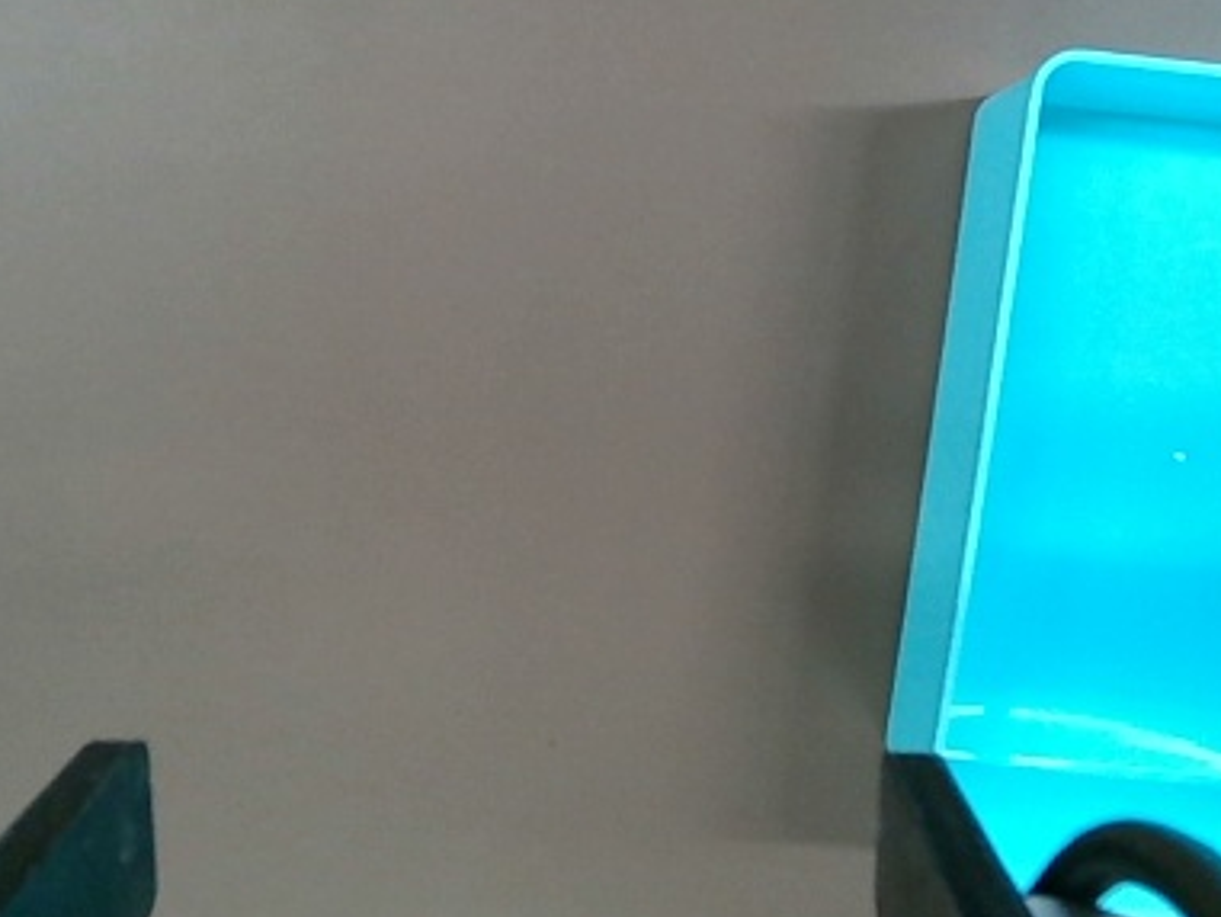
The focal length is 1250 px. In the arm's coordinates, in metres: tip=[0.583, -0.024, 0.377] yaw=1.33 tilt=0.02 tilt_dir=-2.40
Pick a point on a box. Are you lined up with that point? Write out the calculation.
Box: at (963, 479)
Going straight down, the gripper lands at: (588, 368)
Gap right in the image ≈ 0.141 m
Gap up in the image ≈ -0.031 m
Image right, in the arm's axes = (cos(yaw), sin(yaw)) = (cos(1.33), sin(1.33)) = (0.238, 0.971)
Image up, in the arm's axes = (-sin(yaw), cos(yaw)) = (-0.971, 0.238)
Move = gap right · image right + gap up · image up = 0.141 · (0.238, 0.971) + (-0.031) · (-0.971, 0.238) = (0.064, 0.130) m
Target = tip + move = (0.583, -0.024) + (0.064, 0.130) = (0.647, 0.106) m
Length of the move = √(0.064² + 0.130²) = 0.145 m
Lined up (within 0.02 m)? 0.145 ≥ 0.02, so no
